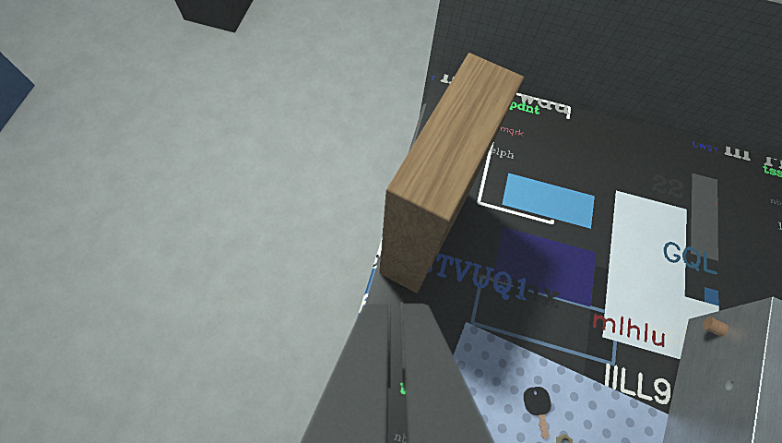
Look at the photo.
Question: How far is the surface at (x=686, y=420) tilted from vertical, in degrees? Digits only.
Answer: 0

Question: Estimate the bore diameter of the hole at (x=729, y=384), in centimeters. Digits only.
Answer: 1

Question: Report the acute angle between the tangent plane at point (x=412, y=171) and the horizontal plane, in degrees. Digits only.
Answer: 0

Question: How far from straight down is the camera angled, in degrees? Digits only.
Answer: 22

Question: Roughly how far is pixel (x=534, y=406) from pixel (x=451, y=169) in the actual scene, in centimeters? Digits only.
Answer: 26

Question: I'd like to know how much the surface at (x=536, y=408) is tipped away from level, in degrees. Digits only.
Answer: 1

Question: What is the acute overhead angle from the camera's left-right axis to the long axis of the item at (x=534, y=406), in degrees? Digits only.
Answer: 83

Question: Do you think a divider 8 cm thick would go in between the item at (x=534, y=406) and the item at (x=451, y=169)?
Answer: Yes.

